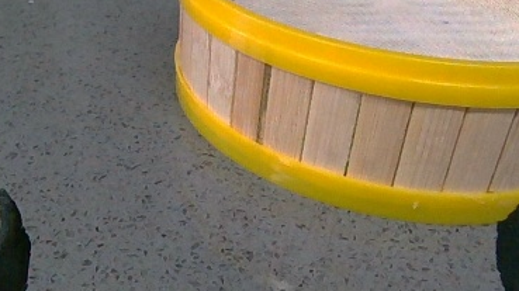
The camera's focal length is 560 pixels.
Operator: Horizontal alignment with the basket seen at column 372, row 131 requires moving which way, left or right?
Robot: right
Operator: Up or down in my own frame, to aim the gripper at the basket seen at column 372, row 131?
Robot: Down.
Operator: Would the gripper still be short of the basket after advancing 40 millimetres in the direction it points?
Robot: Yes.
